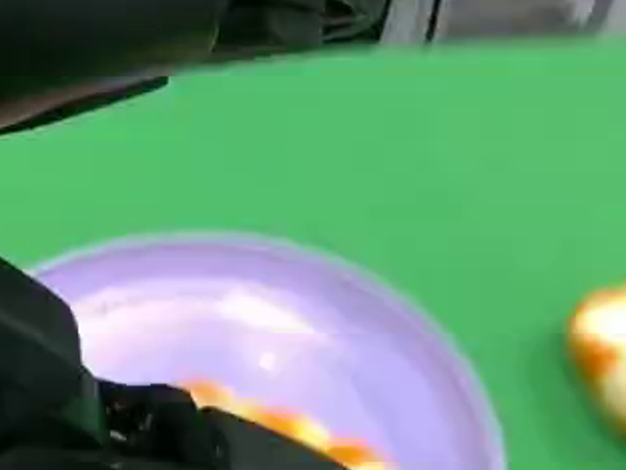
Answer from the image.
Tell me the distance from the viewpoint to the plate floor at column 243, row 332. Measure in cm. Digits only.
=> 31.0
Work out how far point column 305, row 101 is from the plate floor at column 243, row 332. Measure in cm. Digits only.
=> 20.9
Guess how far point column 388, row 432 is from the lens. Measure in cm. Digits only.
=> 27.7
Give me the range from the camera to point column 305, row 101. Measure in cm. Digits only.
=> 48.1
